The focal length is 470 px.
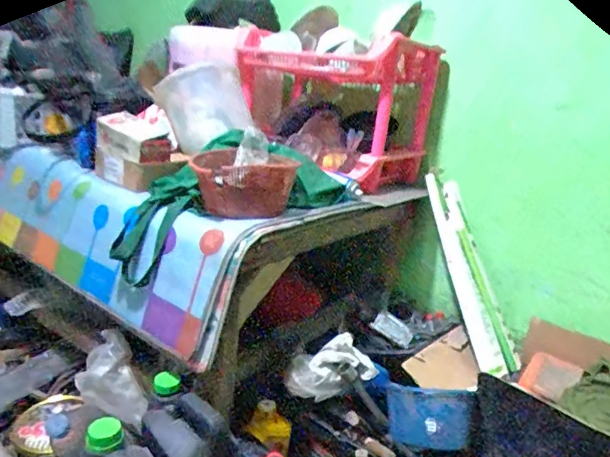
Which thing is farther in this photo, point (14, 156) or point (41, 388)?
point (14, 156)

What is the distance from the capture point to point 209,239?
0.79m

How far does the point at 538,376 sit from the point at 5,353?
1318 mm

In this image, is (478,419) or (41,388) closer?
(478,419)

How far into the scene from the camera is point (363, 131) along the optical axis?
1016 millimetres

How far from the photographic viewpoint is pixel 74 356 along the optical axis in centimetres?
110.9

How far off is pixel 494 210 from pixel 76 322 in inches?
43.90

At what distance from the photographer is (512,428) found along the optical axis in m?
0.85

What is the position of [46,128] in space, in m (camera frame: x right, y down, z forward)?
(-0.771, -0.300, 1.406)

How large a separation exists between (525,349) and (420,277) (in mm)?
330

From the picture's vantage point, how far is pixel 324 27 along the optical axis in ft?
3.86

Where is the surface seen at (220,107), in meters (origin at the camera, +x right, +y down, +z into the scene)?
(-0.202, -0.290, 1.131)

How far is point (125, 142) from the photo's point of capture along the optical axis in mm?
1038

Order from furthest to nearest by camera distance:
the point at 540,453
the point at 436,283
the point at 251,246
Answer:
the point at 436,283 > the point at 540,453 > the point at 251,246

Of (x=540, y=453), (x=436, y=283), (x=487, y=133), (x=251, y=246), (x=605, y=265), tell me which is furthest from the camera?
(x=436, y=283)

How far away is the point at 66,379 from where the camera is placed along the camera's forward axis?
105.5cm

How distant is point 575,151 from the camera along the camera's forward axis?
41.24 inches

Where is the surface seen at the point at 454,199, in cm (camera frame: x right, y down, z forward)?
(37.1, -7.3, 117.1)

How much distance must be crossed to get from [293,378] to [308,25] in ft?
2.62

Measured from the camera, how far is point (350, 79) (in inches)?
41.25

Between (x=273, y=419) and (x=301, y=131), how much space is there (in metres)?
0.69

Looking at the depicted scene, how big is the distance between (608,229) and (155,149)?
979 mm

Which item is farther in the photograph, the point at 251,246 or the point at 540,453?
the point at 540,453
